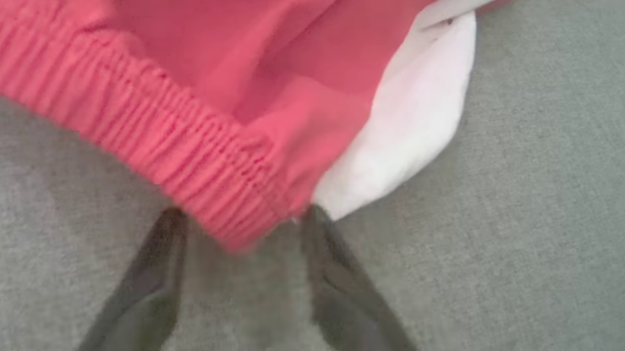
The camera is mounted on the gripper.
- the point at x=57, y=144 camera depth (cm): 10.4
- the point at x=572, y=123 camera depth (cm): 20.8
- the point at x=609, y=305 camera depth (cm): 17.8
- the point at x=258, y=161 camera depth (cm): 9.1
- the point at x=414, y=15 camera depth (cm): 16.2
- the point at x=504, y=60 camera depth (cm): 20.5
